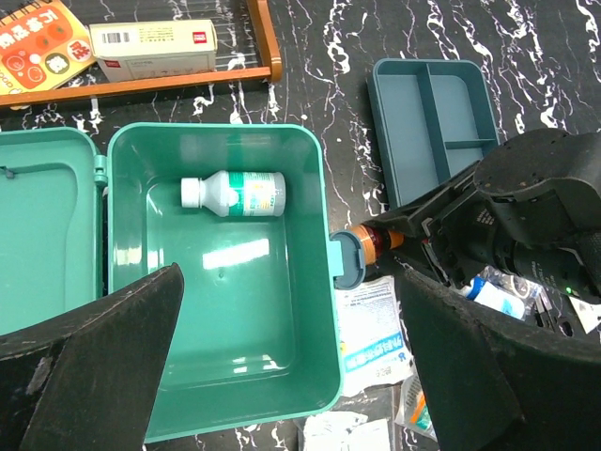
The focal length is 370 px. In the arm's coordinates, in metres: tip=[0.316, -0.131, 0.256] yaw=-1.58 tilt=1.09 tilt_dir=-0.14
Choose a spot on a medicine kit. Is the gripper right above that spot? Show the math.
Medicine kit: at (244, 310)
Going straight down, the gripper lands at: (236, 292)
Gap right in the image ≈ 0.009 m
Gap up in the image ≈ -0.019 m
Image right, in the arm's axes = (cos(yaw), sin(yaw)) = (cos(-1.58), sin(-1.58)) = (-0.009, -1.000)
Image up, in the arm's axes = (-sin(yaw), cos(yaw)) = (1.000, -0.009)
Move = gap right * image right + gap up * image up = 0.009 * (-0.009, -1.000) + (-0.019) * (1.000, -0.009) = (-0.019, -0.009) m
New position = tip + move = (0.316, -0.131) + (-0.019, -0.009) = (0.297, -0.140) m
Distance to move = sqrt((-0.019)^2 + (-0.009)^2) = 0.021 m
Lined up (within 0.02 m)? 0.021 >= 0.02, so no
